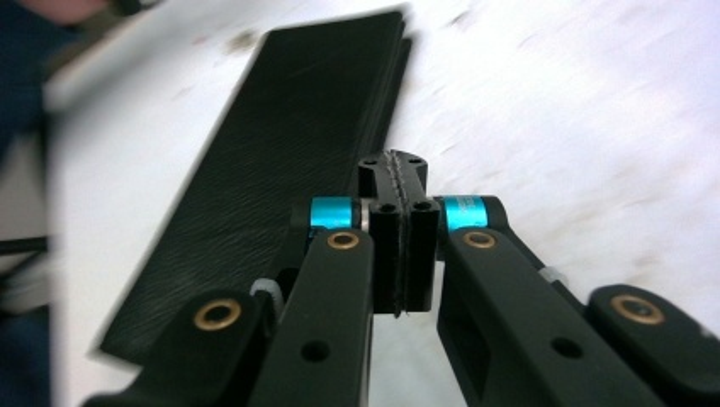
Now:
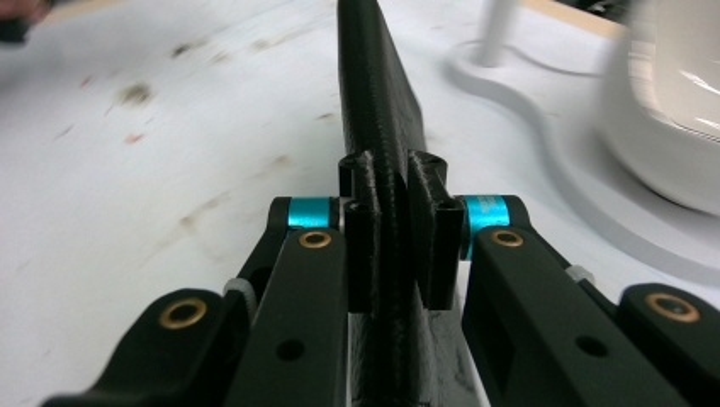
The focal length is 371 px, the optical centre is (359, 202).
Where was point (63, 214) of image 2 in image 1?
[180, 170]
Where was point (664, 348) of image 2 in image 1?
on the gripper
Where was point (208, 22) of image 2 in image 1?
out of view
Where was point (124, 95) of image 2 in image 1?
[232, 44]
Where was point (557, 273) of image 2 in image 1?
on the gripper
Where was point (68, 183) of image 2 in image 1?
[184, 140]
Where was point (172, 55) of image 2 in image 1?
out of view
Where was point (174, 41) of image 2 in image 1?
out of view
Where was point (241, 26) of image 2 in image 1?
out of view
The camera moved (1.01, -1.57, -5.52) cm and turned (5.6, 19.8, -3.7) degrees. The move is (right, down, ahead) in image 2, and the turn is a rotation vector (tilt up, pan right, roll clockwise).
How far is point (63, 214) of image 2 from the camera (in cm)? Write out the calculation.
Same point in image 1: (180, 170)
Lens distortion: small
With the camera's turn undone = (180, 170) rotated by (-5.6, -19.8, 3.7) degrees = (-15, 183)
Shift in x = -15 - 63 = -78 px
Pixels from centre = -15 - 359 = -374 px
Depth = (focal length * move right - pixels from centre * move ahead) / shift = (371 * 1.01 - (-374) * (-5.52)) / (-78) = (374.71 - 2064.48) / (-78) = -1689.77 / (-78) = 21.7 cm
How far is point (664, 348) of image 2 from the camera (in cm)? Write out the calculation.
Same point in image 1: it moves with the camera, so can't triangulate
Depth by eye: about 5.3 cm
